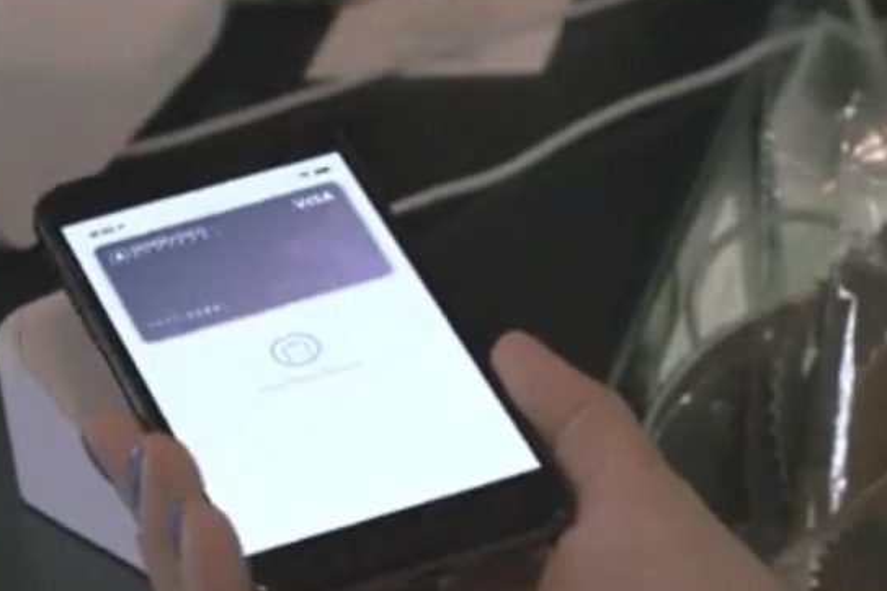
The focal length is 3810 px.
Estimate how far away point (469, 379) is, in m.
0.863
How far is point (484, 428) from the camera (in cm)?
85.2
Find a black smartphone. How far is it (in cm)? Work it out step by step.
Location: (303, 369)
Edge pixels: (111, 173), (479, 555)
Apparent size = sqrt((479 - 111)^2 + (555 - 173)^2) = 530 px
True size: about 12.0 cm
Depth = focal length * true size / apparent size = 3810 * 12.0 / 530 = 86.3 cm
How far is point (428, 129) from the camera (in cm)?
104.5
